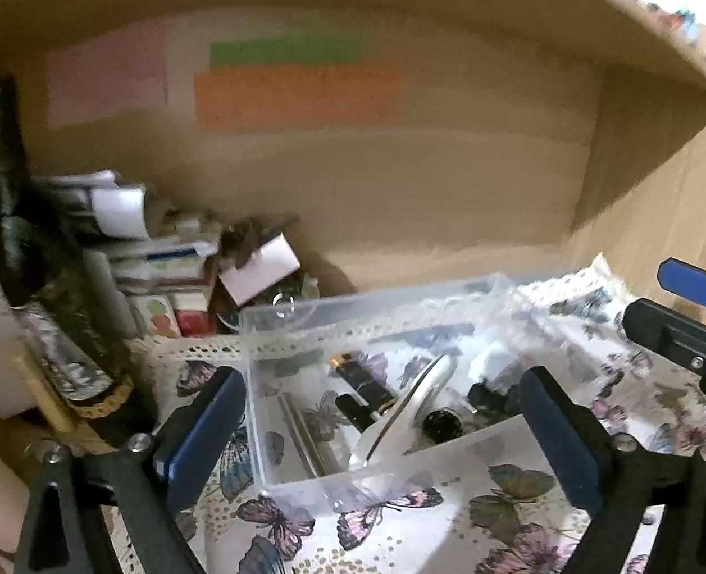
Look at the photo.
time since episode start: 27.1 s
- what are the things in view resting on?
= A white cloth with a butterfly and flower print and a lacy edge, laid inside a wooden shelf unit.
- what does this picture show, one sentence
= A gripper's view of a clear plastic container of small items on a printed cloth in a wooden nook, with a dark bottle and clutter to the left.
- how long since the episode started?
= 27.1 s
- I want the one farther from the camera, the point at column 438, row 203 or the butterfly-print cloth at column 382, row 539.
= point at column 438, row 203
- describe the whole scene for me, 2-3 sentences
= A clear plastic bin holding a few small items, including a white curved object and some black pieces, sits on a patterned cloth inside a wooden shelf or cubby. On the left there's a dark bottle next to a pile of papers and small odds and ends. Black and blue gripper fingers show at the lower left and right edges, and faded colored paper strips are on the back panel.
